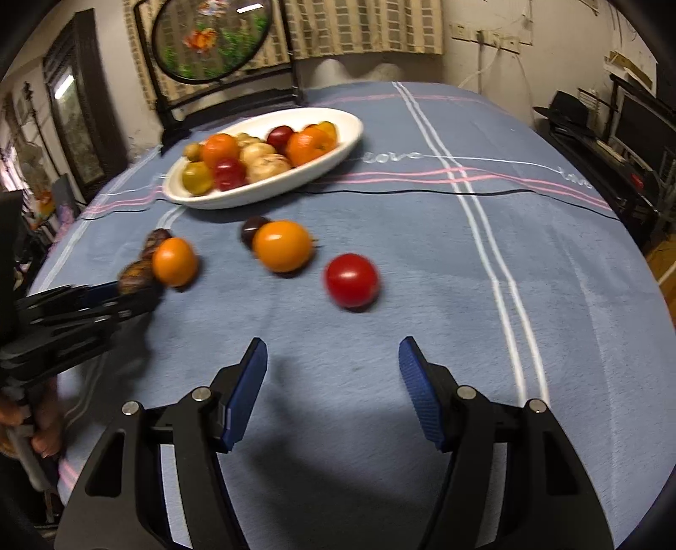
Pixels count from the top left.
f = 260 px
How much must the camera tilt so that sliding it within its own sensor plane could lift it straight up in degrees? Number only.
51

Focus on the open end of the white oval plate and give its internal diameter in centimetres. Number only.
24.1

